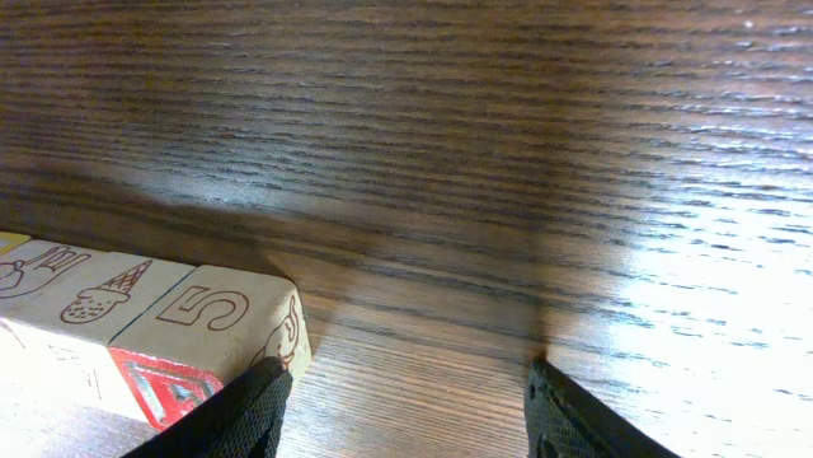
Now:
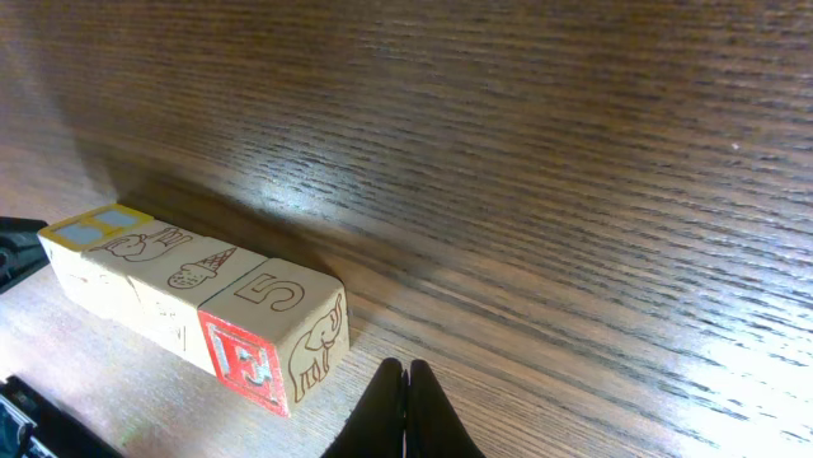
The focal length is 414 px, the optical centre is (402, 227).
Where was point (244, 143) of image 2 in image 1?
[134, 129]
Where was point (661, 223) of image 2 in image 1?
[663, 138]
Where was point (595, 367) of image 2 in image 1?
[599, 323]
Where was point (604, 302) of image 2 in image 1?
[603, 246]
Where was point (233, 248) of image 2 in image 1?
[147, 261]
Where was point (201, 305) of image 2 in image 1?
[112, 340]
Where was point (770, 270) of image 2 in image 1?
[793, 172]
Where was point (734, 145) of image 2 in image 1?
[748, 23]
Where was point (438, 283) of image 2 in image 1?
[405, 260]
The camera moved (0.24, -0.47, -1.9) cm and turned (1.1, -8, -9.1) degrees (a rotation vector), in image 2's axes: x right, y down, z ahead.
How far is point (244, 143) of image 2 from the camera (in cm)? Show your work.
Match in image 1: (134, 129)
Lens distortion: small
Without the rotation = (134, 129) rotated by (-1.1, 8, 9.1) degrees = (227, 110)
Shift in y = 110 - 143 = -33 px
Pixels from centre = 110 - 227 = -117 px
Depth = (focal length · move down - pixels from centre · move ahead) / shift = (414 · (-0.47) - (-117) · (-1.9)) / (-33) = (-194.58 - 222.3) / (-33) = -416.88 / (-33) = 12.6 cm
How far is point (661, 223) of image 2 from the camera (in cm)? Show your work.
Match in image 1: (663, 138)
Lens distortion: small
Without the rotation = (663, 138) rotated by (-1.1, 8, 9.1) degrees = (763, 189)
Shift in x = 763 - 661 = 102 px
Pixels from centre = 763 - 402 = 361 px
Depth = (focal length · move right - pixels from centre · move ahead) / shift = (414 · 0.24 - 361 · (-1.9)) / 102 = (99.36 - (-685.9)) / 102 = 785.26 / 102 = 7.7 cm
